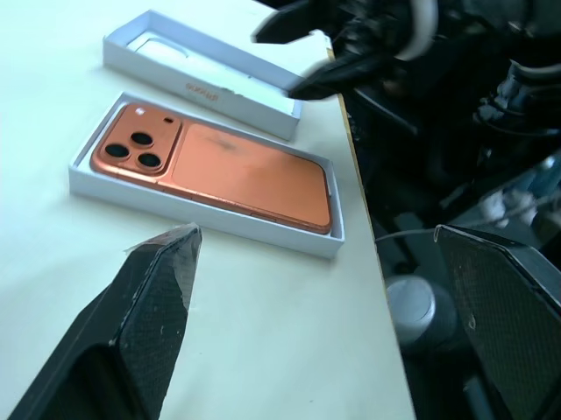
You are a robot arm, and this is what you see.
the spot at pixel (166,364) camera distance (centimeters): 7.2
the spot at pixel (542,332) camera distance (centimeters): 6.1
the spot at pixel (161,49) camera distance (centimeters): 34.7
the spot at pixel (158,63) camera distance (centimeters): 30.3
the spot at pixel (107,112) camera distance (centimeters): 23.3
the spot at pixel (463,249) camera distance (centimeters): 8.8
